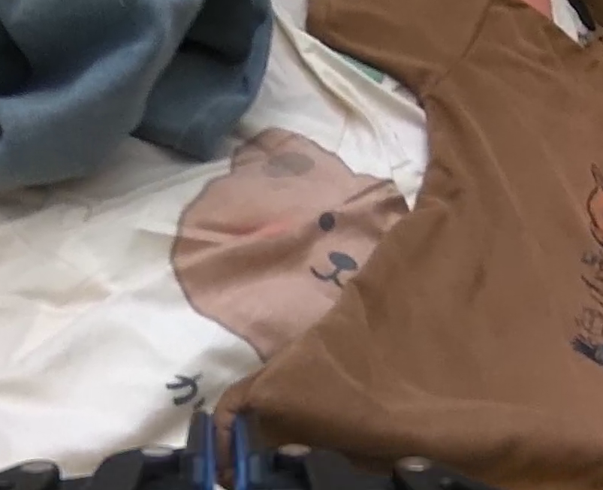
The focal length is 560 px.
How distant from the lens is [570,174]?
1.400ft

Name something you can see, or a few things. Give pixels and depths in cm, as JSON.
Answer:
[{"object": "cartoon-bear bed sheet", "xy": [43, 305], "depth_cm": 24.1}, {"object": "brown T-shirt", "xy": [509, 290], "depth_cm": 33.3}]

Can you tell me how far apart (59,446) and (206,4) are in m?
0.283

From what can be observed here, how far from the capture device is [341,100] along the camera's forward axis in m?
0.389

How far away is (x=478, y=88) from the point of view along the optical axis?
0.444 meters

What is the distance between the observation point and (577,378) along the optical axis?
30.9cm

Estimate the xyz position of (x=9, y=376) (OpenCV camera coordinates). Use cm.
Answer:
(-12.3, 5.5, 20.7)

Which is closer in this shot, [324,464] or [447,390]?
[324,464]

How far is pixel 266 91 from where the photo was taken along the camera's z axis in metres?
0.378

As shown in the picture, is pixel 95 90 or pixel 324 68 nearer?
pixel 95 90

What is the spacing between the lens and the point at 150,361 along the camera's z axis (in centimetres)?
22.9

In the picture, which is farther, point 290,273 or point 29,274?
point 290,273

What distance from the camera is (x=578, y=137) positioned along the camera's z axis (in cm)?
46.6

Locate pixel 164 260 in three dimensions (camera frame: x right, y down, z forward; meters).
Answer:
(-0.067, 0.007, 0.267)

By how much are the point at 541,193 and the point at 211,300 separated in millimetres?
273

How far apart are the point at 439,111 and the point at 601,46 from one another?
1.736 feet

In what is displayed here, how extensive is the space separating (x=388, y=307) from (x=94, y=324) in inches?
5.94

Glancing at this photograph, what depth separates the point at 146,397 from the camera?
219 millimetres
